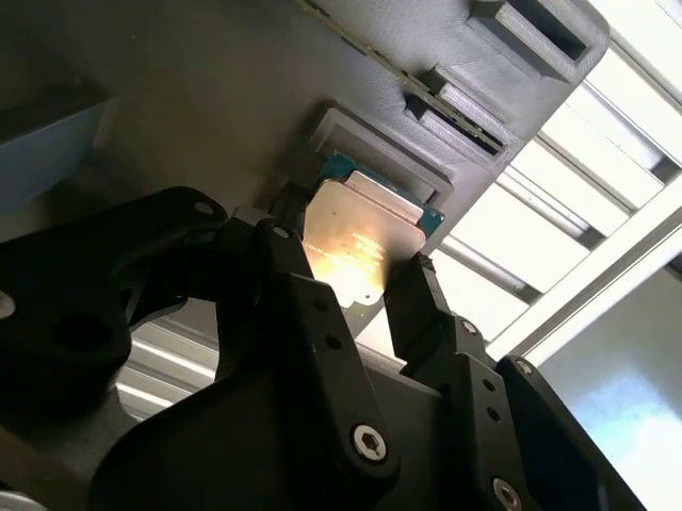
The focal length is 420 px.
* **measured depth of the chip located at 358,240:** 14.4 centimeters
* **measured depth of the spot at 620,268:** 20.7 centimeters
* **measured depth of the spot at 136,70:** 15.1 centimeters
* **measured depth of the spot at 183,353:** 23.4 centimeters
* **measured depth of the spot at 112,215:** 8.9 centimeters
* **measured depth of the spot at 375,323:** 22.3 centimeters
